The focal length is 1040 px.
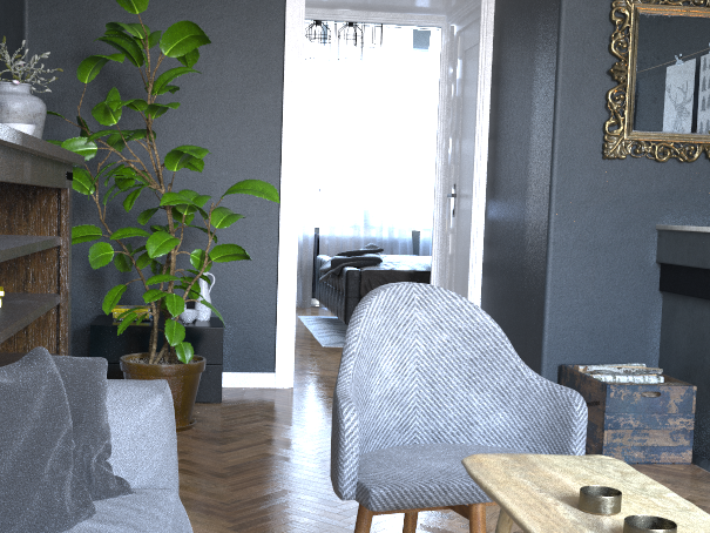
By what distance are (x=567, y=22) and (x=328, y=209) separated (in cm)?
576

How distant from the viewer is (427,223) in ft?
34.3

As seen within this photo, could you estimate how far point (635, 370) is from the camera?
4.51 meters

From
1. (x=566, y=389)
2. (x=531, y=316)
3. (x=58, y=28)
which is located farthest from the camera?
(x=58, y=28)

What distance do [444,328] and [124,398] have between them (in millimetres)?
868

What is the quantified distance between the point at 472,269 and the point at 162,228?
1.91m

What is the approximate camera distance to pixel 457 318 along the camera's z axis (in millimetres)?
2675

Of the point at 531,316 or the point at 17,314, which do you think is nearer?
the point at 17,314

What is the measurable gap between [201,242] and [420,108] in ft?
18.3

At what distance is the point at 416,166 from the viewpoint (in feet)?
35.5

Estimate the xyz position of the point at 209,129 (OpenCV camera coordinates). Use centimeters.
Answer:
(-78, -73, 560)

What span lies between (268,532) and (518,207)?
2.56m

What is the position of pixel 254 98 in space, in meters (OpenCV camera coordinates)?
(-0.54, -0.91, 5.63)

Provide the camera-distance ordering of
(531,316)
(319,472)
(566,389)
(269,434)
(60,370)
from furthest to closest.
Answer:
1. (531,316)
2. (269,434)
3. (319,472)
4. (566,389)
5. (60,370)

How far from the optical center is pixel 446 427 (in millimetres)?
2665

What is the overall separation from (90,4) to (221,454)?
8.73ft

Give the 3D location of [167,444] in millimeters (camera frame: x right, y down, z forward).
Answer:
(-408, 387, 2242)

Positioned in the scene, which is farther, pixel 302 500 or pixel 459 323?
pixel 302 500

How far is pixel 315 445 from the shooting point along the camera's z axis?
4.34 metres

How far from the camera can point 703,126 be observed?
4777 millimetres

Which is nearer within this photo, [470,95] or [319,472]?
[319,472]

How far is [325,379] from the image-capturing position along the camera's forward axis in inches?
237

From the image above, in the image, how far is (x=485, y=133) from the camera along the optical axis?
5.78m
